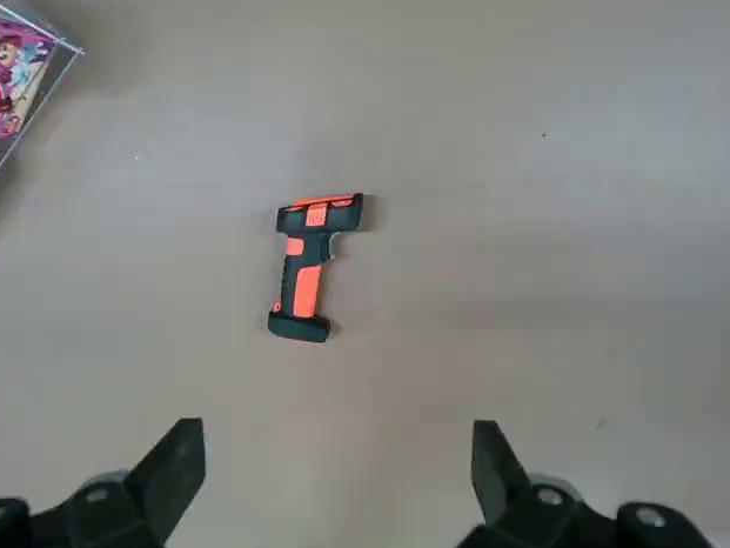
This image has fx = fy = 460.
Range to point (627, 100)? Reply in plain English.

I'd estimate 21.5 in.

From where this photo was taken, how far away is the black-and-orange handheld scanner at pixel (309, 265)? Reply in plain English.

The camera is 21.9 in from the black-and-orange handheld scanner at pixel (309, 265).

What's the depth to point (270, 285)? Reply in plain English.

Somewhere near 23.6 in.

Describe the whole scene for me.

A black-and-orange handheld device with a pistol-style grip lies on a plain greyish surface. Two black gripper jaws reach in from the bottom corners of the view. At the top left, part of a clear-edged item with a colourful cartoon picture can be seen.

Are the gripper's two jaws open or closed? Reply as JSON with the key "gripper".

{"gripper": "open"}

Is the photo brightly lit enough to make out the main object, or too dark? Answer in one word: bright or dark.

Bright

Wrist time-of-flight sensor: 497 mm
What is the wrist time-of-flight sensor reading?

The wrist time-of-flight sensor reads 497 mm.

